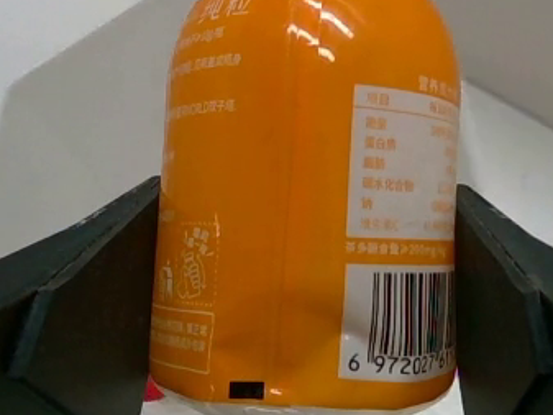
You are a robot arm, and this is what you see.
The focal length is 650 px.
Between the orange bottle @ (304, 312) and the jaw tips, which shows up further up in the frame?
The jaw tips.

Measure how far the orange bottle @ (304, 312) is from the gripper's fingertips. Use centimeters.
4.4 centimetres.

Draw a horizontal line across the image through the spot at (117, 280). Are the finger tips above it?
Yes.

